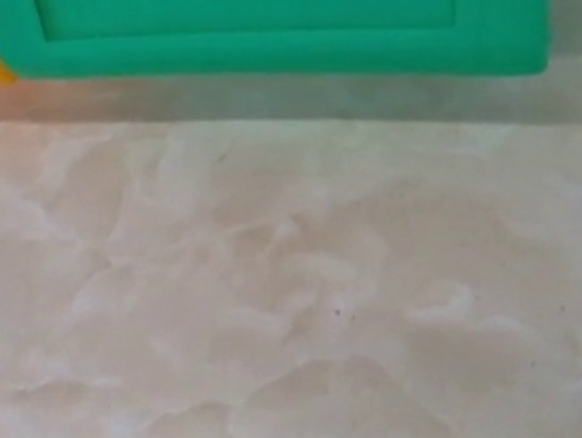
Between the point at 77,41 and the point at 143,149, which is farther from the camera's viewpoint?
the point at 143,149

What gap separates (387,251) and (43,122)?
0.350ft

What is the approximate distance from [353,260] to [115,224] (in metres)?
0.063

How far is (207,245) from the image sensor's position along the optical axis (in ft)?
0.631

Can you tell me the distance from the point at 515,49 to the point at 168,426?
0.104m

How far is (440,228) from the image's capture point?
0.173 metres

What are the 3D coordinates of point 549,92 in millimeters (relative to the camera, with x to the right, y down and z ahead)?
(53, -26, 174)

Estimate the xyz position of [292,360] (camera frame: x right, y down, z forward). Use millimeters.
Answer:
(0, 30, 174)

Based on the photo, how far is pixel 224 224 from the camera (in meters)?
0.193

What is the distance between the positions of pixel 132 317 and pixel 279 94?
6.3 centimetres

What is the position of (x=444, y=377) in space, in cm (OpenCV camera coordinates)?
(2.9, 3.0, 16.2)

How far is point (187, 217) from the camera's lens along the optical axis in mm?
197

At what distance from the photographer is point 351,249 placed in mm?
178

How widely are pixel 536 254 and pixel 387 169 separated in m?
0.037

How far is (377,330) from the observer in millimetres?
170

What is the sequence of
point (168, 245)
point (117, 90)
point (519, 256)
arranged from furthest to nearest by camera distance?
point (117, 90), point (168, 245), point (519, 256)

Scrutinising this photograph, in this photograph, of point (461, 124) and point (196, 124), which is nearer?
point (461, 124)

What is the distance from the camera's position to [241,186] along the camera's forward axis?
19.4cm

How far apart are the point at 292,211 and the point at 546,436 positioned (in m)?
0.071

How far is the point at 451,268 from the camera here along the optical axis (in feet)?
0.553

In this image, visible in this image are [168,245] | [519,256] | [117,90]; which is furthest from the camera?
[117,90]

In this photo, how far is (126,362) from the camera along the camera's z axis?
0.190 metres

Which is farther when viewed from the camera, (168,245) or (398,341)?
(168,245)
